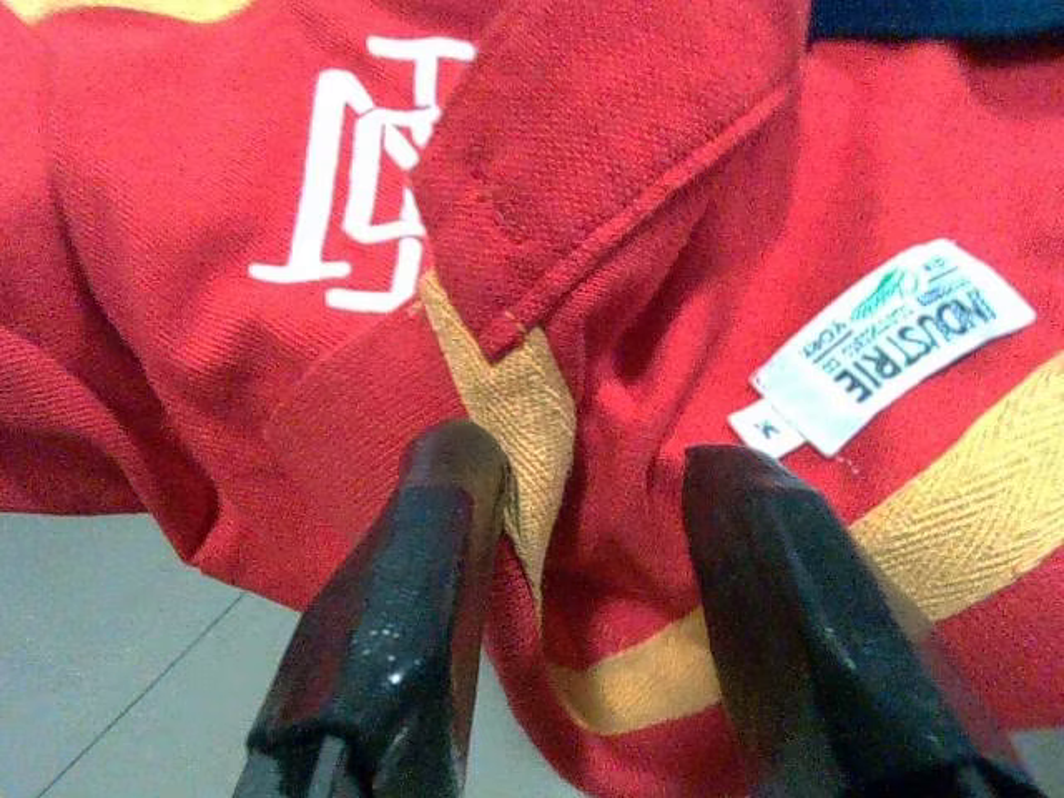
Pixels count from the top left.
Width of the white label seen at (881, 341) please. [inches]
About 0.8 inches across.
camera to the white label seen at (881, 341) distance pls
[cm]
Close to 10.6 centimetres.
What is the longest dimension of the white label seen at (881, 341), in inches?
Probably 1.6 inches.
